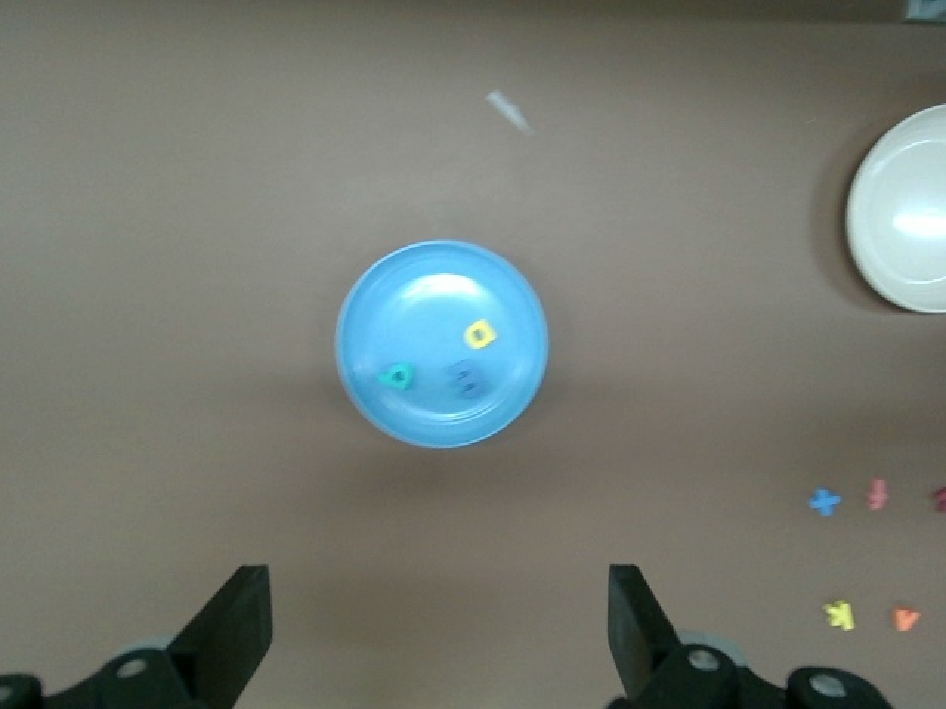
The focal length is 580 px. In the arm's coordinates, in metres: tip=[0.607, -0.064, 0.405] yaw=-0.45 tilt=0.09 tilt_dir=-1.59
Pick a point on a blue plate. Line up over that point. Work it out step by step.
Blue plate: at (441, 336)
Spot straight below the gripper: (451, 354)
Error right in the picture: about -0.010 m
Error up in the picture: about 0.018 m
Picture right, in the arm's axes = (cos(yaw), sin(yaw)) = (cos(-0.45), sin(-0.45)) = (0.900, -0.435)
Picture up, in the arm's axes = (-sin(yaw), cos(yaw)) = (0.435, 0.900)
Move = error right * picture right + error up * picture up = -0.010 * (0.900, -0.435) + 0.018 * (0.435, 0.900) = (-0.001, 0.021) m
New position = tip + move = (0.607, -0.064) + (-0.001, 0.021) = (0.606, -0.043) m
Distance to move = sqrt((-0.001)^2 + 0.021^2) = 0.021 m
Already lined up (within 0.02 m)? 0.021 >= 0.02, so no
